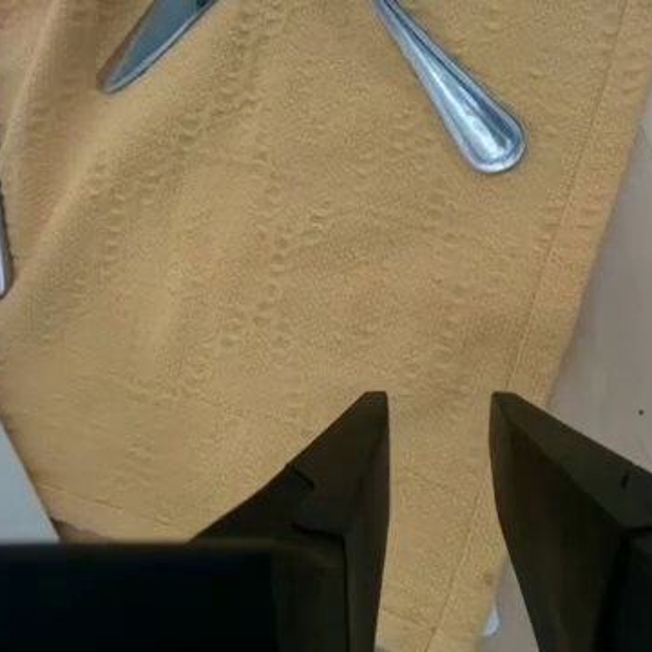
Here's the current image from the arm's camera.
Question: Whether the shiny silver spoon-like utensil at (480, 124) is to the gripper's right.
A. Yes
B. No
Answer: A.

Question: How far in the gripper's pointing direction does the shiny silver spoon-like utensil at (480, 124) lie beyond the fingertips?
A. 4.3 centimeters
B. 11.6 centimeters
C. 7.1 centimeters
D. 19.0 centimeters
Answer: B.

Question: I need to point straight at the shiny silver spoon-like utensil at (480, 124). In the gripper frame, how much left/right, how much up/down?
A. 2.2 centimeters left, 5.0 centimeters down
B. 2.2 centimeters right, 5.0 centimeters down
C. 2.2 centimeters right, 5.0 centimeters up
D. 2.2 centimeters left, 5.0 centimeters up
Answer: C.

